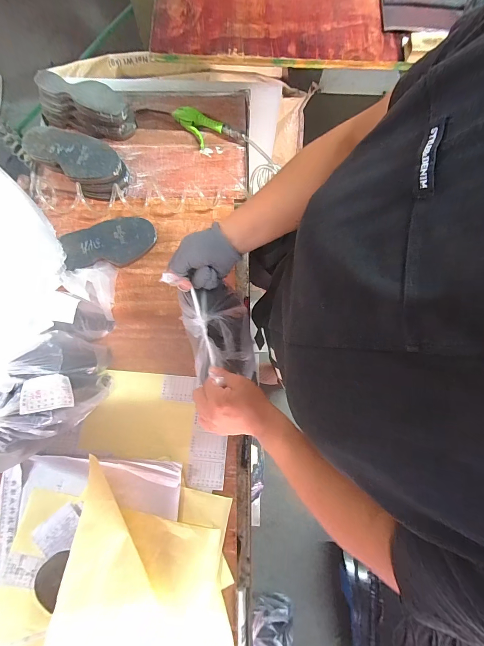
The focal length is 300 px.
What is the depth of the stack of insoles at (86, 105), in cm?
67.4
